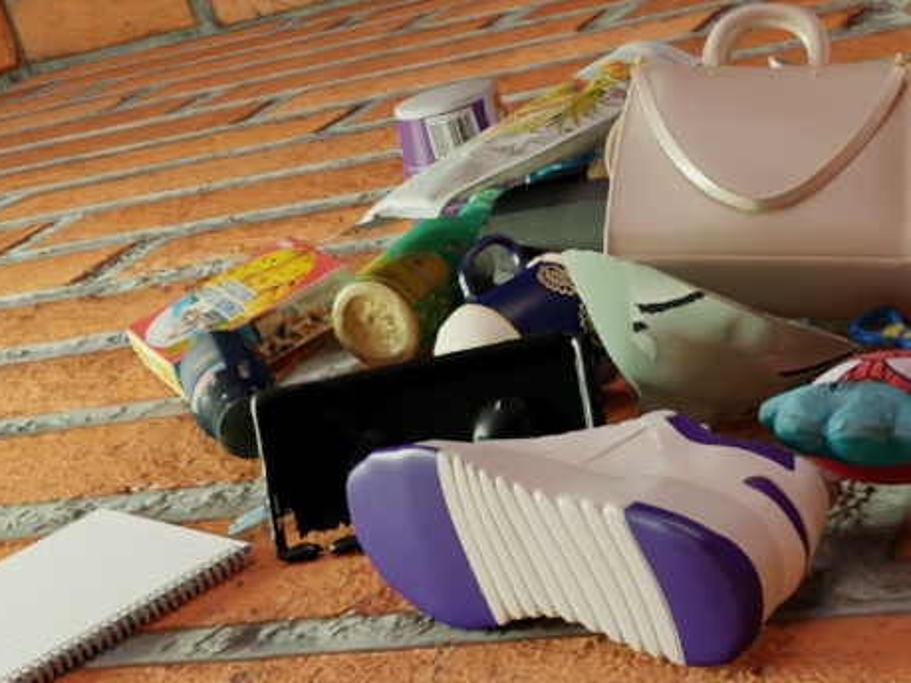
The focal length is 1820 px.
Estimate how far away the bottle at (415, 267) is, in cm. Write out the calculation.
Edge pixels: (339, 344), (499, 191)
Actual size ≈ 15.7 cm
Apparent size = √((499 − 339)² + (344 − 191)²) = 221 px
Depth = focal length × actual size / apparent size = 1820 × 15.7 / 221 = 129.3 cm
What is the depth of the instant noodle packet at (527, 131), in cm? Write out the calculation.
Edge pixels: (363, 226), (670, 44)
Actual size ≈ 24.0 cm
Apparent size = √((670 − 363)² + (226 − 44)²) = 357 px
Depth = focal length × actual size / apparent size = 1820 × 24.0 / 357 = 122.4 cm
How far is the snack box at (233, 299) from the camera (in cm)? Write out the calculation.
Edge pixels: (149, 370), (347, 265)
Actual size ≈ 16.3 cm
Apparent size = √((347 − 149)² + (370 − 265)²) = 224 px
Depth = focal length × actual size / apparent size = 1820 × 16.3 / 224 = 132.4 cm
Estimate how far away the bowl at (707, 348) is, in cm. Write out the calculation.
Edge pixels: (557, 257), (841, 359)
Actual size ≈ 15.9 cm
Apparent size = √((841 − 557)² + (359 − 257)²) = 302 px
Depth = focal length × actual size / apparent size = 1820 × 15.9 / 302 = 95.8 cm
